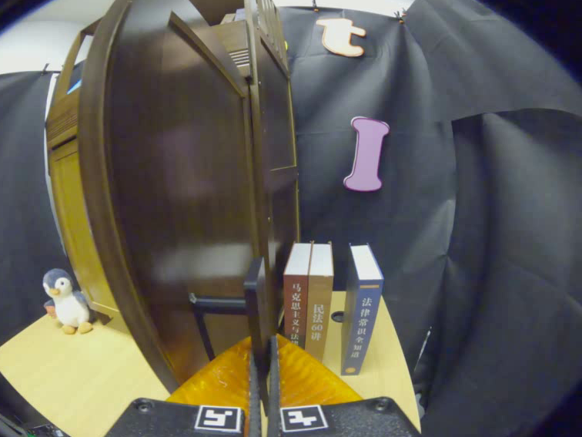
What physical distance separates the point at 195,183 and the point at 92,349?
720 mm

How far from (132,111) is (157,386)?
1.878ft

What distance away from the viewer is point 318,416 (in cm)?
5.5

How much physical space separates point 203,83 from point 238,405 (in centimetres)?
24.6

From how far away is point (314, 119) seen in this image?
808 millimetres

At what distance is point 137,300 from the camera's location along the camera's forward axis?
0.335 ft

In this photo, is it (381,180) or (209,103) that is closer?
(209,103)

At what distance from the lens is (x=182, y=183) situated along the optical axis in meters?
0.155

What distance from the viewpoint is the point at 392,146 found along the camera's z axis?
82.8 cm

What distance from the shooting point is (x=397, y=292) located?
3.128 feet

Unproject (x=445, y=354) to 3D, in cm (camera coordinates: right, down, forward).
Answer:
(63.0, 56.7, 67.3)

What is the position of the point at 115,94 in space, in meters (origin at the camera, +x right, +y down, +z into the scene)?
(-0.080, -0.072, 0.080)

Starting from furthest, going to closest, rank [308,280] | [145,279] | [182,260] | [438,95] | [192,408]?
[438,95]
[308,280]
[182,260]
[145,279]
[192,408]

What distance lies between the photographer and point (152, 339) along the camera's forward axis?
0.108 meters

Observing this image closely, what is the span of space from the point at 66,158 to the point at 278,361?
0.620 meters

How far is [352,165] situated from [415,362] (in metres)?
1.127

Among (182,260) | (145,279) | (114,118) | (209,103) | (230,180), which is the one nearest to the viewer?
(114,118)

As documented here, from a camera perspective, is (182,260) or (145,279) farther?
(182,260)

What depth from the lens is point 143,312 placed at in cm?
10.4

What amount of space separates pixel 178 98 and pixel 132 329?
17.3cm

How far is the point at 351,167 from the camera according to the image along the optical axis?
2.783ft

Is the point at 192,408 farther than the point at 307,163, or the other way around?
the point at 307,163

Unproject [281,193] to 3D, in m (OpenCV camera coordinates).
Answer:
(-0.017, -0.053, 0.447)
